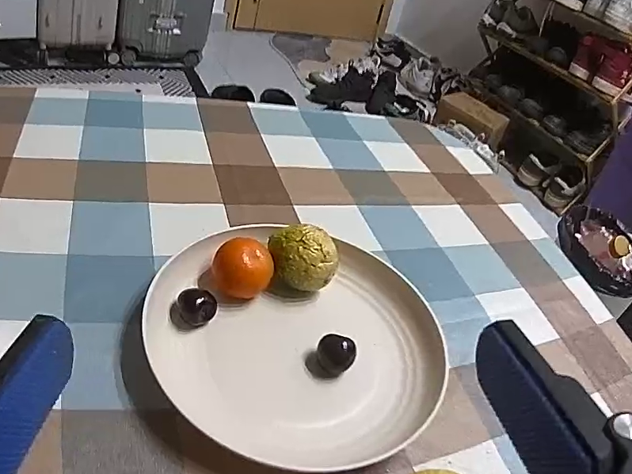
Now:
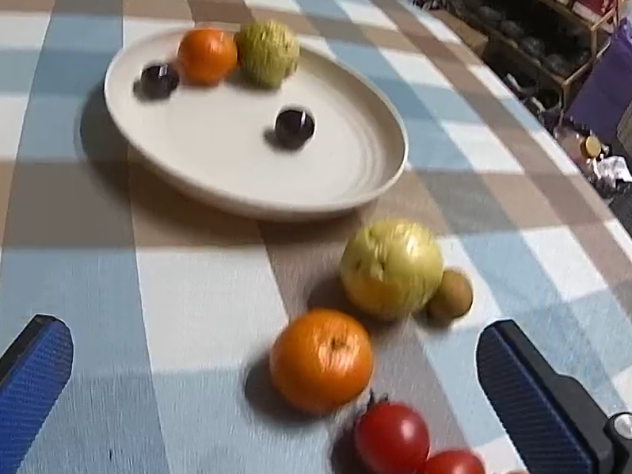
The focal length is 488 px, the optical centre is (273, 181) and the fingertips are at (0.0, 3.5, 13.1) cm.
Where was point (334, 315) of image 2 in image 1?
out of view
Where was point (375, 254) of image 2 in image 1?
out of view
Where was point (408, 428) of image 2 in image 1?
out of view
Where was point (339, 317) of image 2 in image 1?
out of view
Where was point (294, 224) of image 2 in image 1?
[341, 471]
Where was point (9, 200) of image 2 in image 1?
[61, 461]
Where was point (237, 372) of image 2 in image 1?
out of view
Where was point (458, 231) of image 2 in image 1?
[492, 434]
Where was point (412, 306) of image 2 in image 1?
out of view
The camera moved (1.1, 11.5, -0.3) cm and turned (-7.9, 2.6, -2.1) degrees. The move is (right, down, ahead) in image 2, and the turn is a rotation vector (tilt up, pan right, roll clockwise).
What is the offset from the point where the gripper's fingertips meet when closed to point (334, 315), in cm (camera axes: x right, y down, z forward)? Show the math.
In image 1: out of view, so can't triangulate
Estimated depth ≈ 21.2 cm
Right of the camera ≈ 2.7 cm
Down from the camera ≈ 6.0 cm
Offset = (right, down, depth) - fingertips = (2.7, 6.0, 21.2) - (0.0, 3.5, 13.1) = (2.7, 2.5, 8.1) cm
Between the fingers? no
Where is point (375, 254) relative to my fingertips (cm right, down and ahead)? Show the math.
In image 1: out of view, so can't triangulate
Estimated depth ≈ 23.3 cm
Right of the camera ≈ 5.0 cm
Down from the camera ≈ 3.6 cm
Offset = (right, down, depth) - fingertips = (5.0, 3.6, 23.3) - (0.0, 3.5, 13.1) = (5.0, 0.1, 10.2) cm
Between the fingers? no
